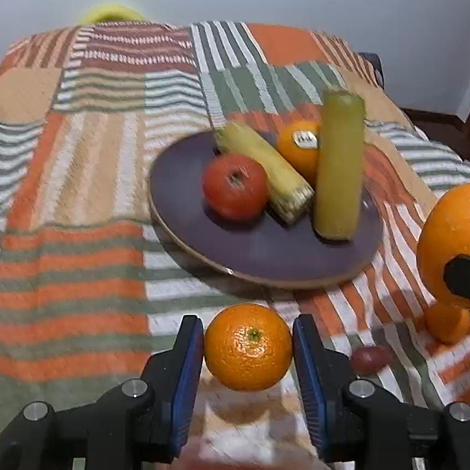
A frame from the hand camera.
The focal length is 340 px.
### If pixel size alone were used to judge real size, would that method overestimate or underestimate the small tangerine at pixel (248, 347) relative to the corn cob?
Overestimate

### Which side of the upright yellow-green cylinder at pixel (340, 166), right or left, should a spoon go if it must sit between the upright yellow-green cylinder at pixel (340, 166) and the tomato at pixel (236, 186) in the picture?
Left

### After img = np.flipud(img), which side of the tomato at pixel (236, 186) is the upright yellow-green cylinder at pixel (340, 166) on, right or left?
Right

